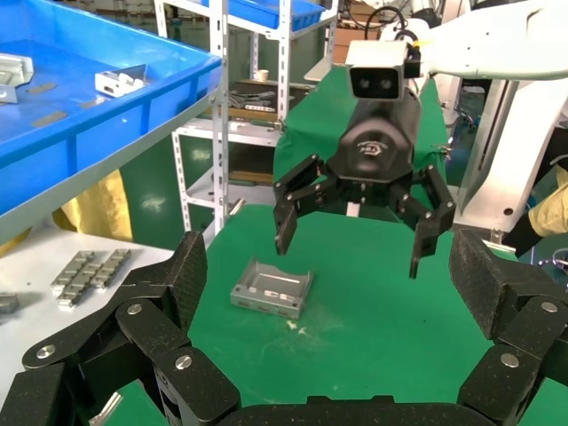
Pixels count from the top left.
**How far away does the surface at <374, 141> sit from the point where this was shot?
1) 12.0 in
2) 6.5 in
3) 1.9 in
4) 3.5 in**
1

**What is the depth value of the surface at <507, 34>?
1) 7.6 in
2) 15.3 in
3) 10.8 in
4) 5.3 in**
2

**Given the surface at <300, 179> and the surface at <523, 59>, return the one farther from the camera.
1) the surface at <300, 179>
2) the surface at <523, 59>**
2

